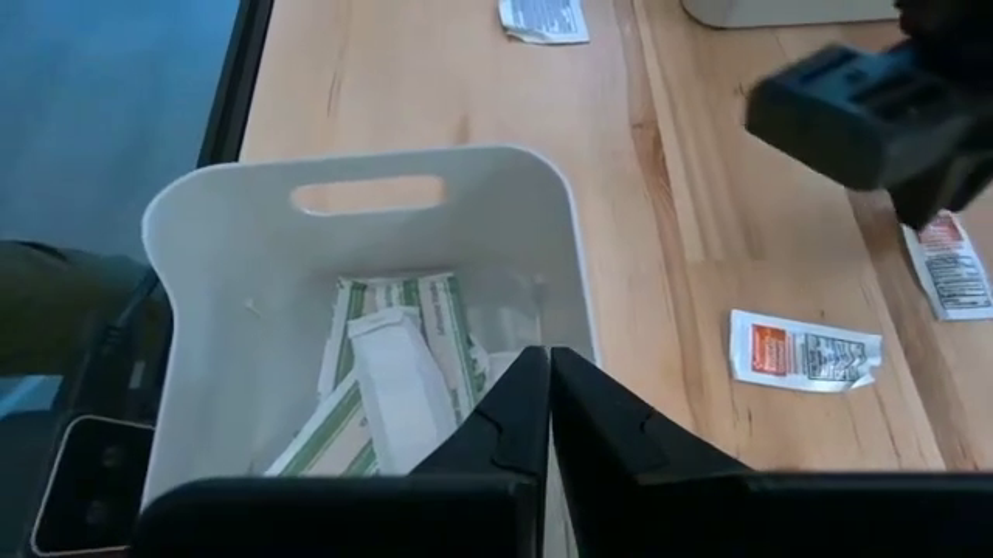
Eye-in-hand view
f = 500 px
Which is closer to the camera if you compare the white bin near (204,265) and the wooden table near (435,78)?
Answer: the white bin
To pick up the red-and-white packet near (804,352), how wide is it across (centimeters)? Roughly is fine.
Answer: Something like 3cm.
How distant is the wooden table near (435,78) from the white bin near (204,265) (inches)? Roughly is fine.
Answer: About 7in.
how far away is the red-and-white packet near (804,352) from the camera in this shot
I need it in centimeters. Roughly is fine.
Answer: About 22cm from the camera.
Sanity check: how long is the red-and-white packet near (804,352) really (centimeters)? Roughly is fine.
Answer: 6cm, roughly.
